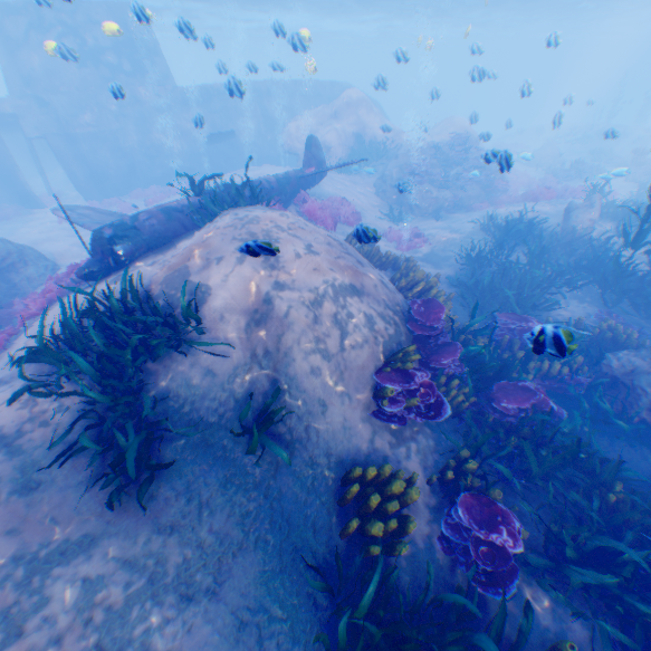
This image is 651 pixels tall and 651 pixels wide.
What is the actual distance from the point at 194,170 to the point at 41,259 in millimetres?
15478

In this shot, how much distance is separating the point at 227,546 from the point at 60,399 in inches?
128

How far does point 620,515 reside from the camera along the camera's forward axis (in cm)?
530

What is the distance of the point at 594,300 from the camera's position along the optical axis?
11.2 meters

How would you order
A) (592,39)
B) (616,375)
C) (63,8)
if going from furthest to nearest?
(592,39) > (63,8) > (616,375)

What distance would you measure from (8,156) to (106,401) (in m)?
24.9

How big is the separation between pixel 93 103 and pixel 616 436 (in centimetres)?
3125

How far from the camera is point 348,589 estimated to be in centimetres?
461

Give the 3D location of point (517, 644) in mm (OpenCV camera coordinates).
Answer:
(2240, 3725, 4214)

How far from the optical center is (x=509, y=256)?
13700mm

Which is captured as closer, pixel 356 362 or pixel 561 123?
pixel 356 362

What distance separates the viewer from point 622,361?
321 inches

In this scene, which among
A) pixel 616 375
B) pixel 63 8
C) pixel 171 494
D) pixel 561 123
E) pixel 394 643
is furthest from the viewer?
pixel 63 8

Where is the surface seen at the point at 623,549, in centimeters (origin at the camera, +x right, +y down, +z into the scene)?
(384, 289, 467)

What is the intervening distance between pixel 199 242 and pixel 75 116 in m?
23.9

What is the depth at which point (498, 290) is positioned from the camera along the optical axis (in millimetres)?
11557

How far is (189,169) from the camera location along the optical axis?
86.5ft

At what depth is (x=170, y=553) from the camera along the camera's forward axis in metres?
4.46

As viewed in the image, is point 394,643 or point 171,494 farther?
point 171,494

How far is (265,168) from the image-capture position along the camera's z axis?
20445mm

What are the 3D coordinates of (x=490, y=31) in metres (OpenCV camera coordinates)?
(24.78, -44.14, 53.92)

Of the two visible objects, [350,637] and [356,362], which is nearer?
[350,637]

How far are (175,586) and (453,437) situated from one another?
198 inches
